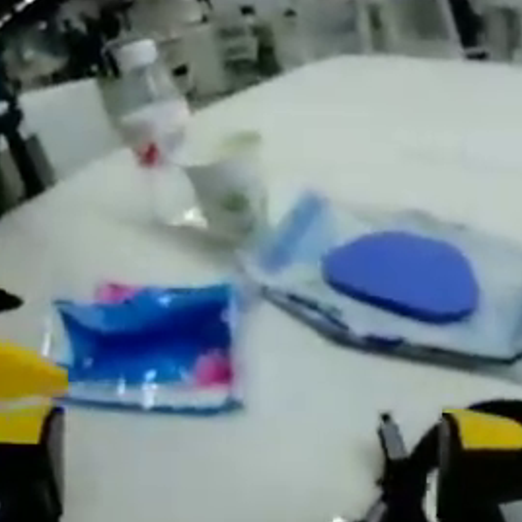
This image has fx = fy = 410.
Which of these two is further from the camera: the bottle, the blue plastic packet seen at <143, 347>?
bottle
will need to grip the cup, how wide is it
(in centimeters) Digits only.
5.3
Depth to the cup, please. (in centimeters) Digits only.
30.3
